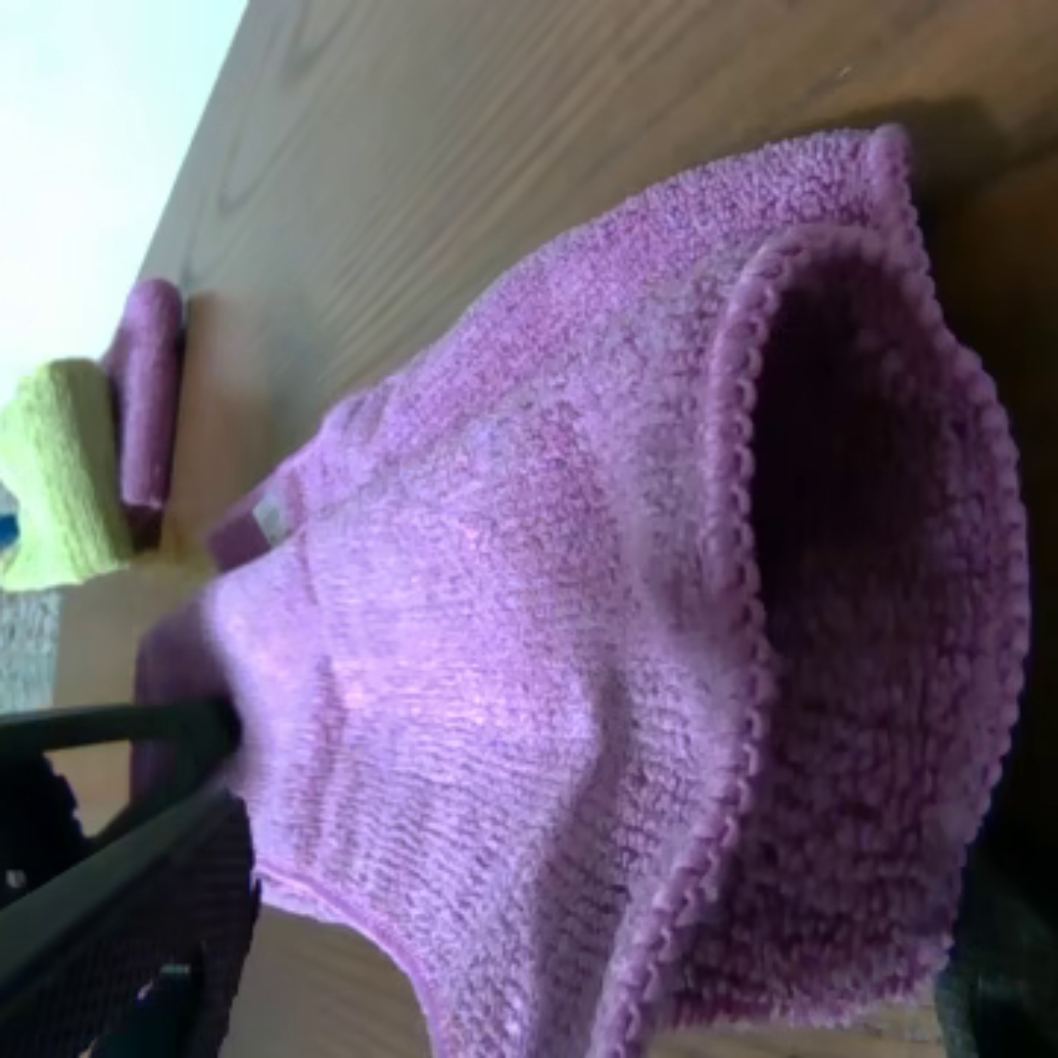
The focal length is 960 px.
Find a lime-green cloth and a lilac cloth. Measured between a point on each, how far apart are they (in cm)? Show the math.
Lime-green cloth: at (54, 424), depth ~ 48.9 cm
Lilac cloth: at (145, 351), depth ~ 49.7 cm
Difference in the image plane ~ 5.8 cm
Depth difference = 49.7 - 48.9 = 0.8 cm
Distance = sqrt(difference in the image plane**2 + depth difference**2) = sqrt(5.8**2 + 0.8**2) = 5.9 cm
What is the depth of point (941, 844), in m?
0.082
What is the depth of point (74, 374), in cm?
49.7
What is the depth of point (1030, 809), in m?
0.091
